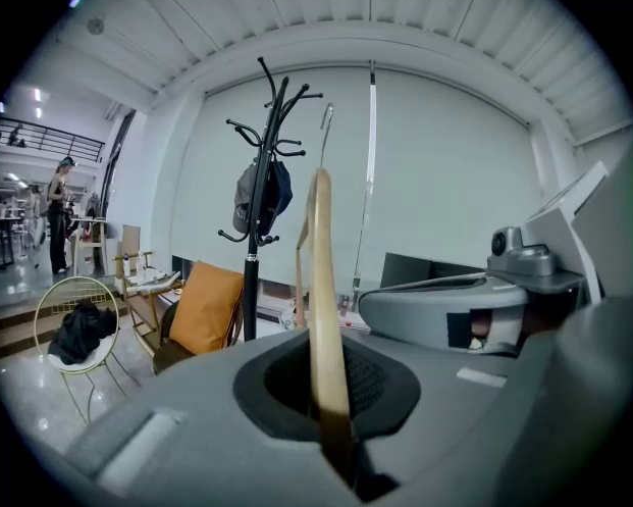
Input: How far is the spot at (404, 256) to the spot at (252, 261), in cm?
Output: Roughly 51.0cm in a straight line.
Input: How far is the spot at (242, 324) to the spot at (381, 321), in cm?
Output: Roughly 88.1cm in a straight line.
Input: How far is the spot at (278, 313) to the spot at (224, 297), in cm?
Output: Roughly 51.4cm in a straight line.
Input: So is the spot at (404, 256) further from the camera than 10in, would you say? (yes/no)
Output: yes
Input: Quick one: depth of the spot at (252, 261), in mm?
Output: The camera is 501mm from the spot at (252, 261).
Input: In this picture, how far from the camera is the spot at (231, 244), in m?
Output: About 1.045m from the camera.
